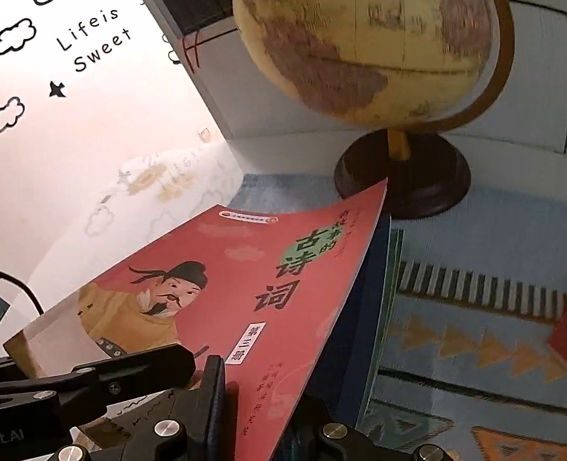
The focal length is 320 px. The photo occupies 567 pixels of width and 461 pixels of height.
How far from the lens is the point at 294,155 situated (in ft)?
1.307

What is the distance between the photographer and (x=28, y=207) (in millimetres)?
1062

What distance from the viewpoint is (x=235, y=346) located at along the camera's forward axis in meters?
0.138

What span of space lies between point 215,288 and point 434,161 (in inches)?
9.03

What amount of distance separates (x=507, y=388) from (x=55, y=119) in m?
1.656

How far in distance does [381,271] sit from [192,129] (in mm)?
1912

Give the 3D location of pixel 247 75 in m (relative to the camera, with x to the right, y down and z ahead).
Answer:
(-0.043, -0.216, 0.400)

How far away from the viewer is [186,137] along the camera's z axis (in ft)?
6.100

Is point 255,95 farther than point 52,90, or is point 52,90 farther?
point 52,90

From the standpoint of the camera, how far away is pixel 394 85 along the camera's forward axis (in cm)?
16.2

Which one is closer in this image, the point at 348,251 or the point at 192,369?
the point at 192,369

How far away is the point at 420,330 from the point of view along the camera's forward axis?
0.617 ft

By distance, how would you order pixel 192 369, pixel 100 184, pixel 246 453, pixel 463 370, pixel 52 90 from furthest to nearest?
pixel 100 184
pixel 52 90
pixel 463 370
pixel 192 369
pixel 246 453

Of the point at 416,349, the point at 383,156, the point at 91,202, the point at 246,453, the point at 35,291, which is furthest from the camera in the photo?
the point at 91,202

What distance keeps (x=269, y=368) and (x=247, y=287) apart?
7.5 centimetres

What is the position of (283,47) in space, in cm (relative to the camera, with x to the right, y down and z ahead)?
(0.3, -11.0, 16.7)

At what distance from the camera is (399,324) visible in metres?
0.196

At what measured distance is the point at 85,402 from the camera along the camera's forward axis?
81 millimetres

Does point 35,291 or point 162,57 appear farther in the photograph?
point 162,57

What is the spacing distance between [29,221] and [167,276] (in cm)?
134.5

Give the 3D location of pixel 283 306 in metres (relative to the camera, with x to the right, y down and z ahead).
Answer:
(0.000, 0.038, 0.153)

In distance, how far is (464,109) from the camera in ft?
0.624

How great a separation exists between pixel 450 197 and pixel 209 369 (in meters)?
0.244
